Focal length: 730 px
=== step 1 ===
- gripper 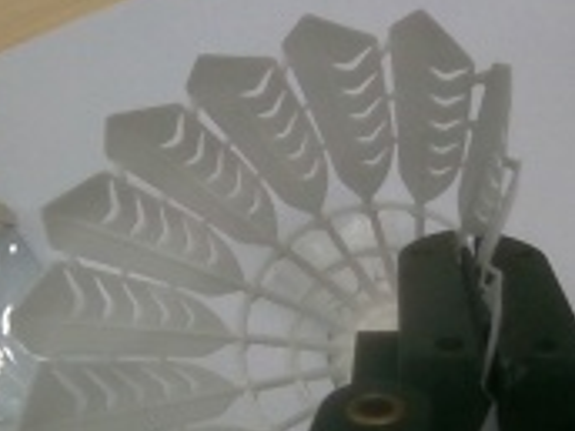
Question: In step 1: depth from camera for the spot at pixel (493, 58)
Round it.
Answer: The camera is 44 centimetres from the spot at pixel (493, 58).

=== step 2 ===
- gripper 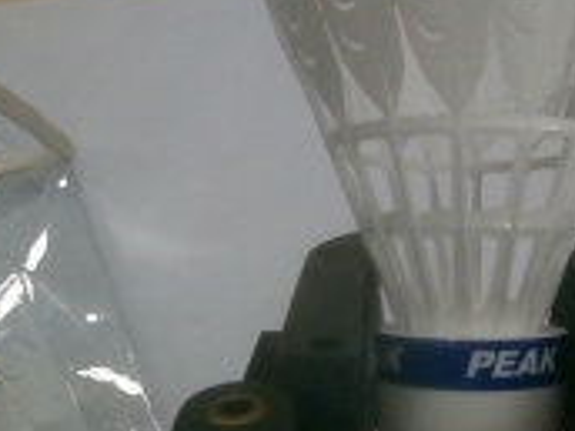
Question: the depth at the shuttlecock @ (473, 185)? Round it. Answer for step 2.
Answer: Roughly 8 centimetres.

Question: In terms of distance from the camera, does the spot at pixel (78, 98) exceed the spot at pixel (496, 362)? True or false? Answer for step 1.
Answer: True

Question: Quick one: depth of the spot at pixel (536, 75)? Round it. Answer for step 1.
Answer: Around 44 centimetres.

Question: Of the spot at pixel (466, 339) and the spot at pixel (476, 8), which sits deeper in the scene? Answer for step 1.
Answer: My answer is the spot at pixel (476, 8).

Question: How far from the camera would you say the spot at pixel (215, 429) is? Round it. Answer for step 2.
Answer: Roughly 7 centimetres.

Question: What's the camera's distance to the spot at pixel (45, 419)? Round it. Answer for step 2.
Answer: Around 31 centimetres.

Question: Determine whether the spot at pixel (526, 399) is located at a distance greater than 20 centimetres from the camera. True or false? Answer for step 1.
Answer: False

